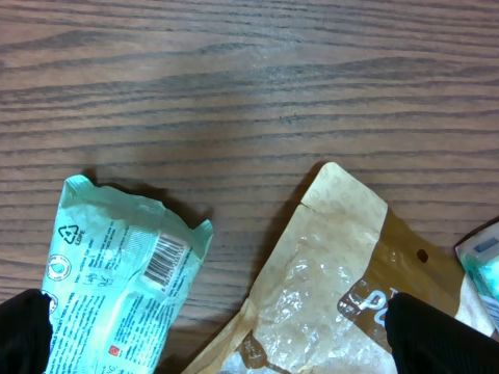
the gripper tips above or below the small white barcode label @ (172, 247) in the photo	below
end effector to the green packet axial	66 millimetres
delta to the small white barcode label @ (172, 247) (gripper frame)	left by 27 millimetres, down by 27 millimetres, forward by 68 millimetres
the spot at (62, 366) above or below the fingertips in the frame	below
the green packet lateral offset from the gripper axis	left by 48 millimetres
